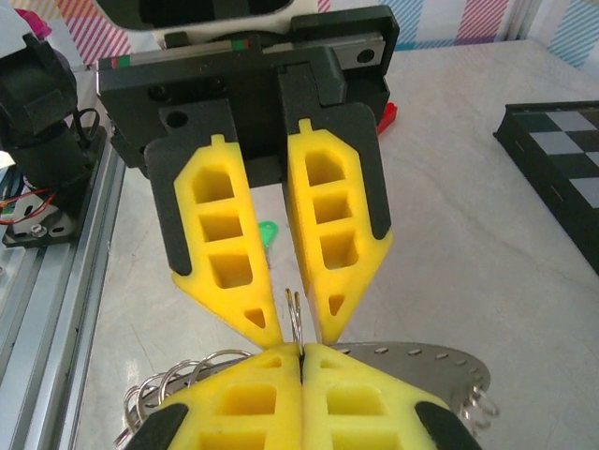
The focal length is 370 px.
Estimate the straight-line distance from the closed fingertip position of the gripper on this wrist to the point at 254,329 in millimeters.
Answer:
16

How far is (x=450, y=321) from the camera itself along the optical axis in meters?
0.300

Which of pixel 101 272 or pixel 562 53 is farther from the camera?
pixel 562 53

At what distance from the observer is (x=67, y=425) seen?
252 millimetres

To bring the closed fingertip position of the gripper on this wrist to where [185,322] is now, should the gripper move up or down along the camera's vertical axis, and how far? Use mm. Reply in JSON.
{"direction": "down", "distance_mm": 44}

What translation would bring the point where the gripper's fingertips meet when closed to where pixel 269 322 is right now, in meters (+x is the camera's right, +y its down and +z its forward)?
(-0.009, -0.009, 0.007)

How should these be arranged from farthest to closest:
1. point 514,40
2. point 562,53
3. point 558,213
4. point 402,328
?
1. point 514,40
2. point 562,53
3. point 558,213
4. point 402,328

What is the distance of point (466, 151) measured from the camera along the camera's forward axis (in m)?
0.453

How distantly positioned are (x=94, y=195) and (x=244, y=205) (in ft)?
1.203

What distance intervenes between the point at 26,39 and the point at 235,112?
0.310 meters

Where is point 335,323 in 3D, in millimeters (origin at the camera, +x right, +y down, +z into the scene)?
(11, 27, 102)

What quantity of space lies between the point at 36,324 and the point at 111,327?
0.065m

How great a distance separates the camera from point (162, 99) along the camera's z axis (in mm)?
111

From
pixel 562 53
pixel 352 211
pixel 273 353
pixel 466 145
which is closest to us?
pixel 273 353

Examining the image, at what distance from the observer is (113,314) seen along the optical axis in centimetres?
30.8

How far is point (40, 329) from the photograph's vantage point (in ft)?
0.985

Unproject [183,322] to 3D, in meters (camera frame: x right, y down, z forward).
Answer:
(-0.092, 0.079, 0.303)

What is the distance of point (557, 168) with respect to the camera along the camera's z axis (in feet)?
1.203

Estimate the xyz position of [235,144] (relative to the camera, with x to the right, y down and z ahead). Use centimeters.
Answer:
(-1.7, -2.3, 10.5)

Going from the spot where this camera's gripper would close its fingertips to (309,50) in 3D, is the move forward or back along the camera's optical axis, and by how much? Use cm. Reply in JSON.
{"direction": "forward", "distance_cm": 2.1}

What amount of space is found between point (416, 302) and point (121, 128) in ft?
0.885

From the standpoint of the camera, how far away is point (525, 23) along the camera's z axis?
703mm

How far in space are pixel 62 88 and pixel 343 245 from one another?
354mm

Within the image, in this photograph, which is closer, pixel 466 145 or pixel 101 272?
pixel 101 272

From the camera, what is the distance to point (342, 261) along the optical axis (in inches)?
4.57

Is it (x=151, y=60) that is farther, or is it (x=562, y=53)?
(x=562, y=53)

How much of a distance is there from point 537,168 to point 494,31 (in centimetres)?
49.0
